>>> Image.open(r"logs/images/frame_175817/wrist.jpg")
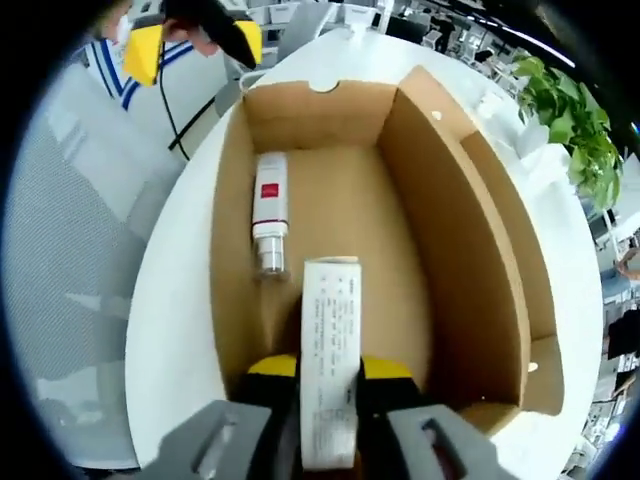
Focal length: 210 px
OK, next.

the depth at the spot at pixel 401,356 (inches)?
6.0
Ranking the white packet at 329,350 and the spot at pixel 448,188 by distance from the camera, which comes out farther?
spot at pixel 448,188
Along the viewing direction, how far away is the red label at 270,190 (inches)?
6.4
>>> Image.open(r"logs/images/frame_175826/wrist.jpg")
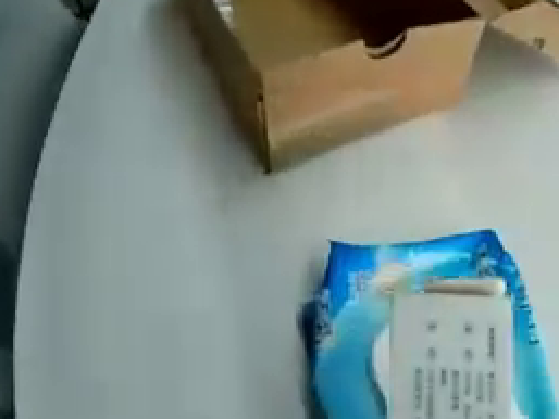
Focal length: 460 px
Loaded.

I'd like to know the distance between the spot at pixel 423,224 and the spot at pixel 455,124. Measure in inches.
3.8
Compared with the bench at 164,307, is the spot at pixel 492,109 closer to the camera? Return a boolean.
False
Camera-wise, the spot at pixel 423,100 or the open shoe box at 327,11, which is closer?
spot at pixel 423,100
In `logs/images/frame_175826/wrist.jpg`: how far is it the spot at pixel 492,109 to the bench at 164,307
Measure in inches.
11.2
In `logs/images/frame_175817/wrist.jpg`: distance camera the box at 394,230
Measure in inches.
7.5
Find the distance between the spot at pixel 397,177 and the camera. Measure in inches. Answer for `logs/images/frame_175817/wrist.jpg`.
8.0
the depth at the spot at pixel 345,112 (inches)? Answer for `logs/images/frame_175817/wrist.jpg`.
7.0
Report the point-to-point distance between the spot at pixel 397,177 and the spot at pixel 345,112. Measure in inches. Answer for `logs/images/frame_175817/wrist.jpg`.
3.4
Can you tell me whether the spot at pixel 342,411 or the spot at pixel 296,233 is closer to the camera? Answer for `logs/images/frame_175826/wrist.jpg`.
spot at pixel 342,411
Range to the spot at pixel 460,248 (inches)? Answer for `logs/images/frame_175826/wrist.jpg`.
9.1
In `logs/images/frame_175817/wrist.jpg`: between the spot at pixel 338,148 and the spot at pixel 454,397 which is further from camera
spot at pixel 338,148
